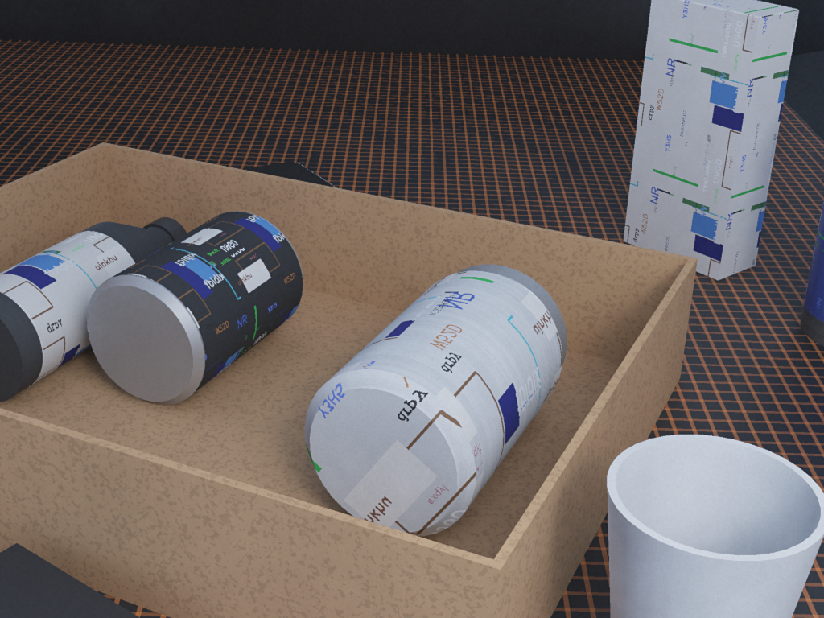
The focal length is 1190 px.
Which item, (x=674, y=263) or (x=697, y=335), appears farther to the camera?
(x=697, y=335)

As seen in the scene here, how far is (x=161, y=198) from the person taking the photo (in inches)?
31.09

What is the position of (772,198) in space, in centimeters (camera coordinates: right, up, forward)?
(28.9, 8.9, 95.5)

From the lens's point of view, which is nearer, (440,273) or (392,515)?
(392,515)

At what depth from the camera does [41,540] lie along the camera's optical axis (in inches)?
19.90

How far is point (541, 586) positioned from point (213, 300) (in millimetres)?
241

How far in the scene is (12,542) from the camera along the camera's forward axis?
1.689ft

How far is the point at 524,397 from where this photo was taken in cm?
55.3

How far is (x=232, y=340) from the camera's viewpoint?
24.73 inches

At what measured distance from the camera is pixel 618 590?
0.425 metres

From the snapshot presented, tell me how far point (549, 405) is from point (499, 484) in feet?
0.269

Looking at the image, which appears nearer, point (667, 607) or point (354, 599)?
point (667, 607)

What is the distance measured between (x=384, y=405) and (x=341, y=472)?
4.5 cm

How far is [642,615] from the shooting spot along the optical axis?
415 mm

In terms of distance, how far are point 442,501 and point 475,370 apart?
59 mm

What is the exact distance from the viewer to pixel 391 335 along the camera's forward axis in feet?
1.778

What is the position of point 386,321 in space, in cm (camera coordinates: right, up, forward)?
(-1.6, -0.8, 73.1)
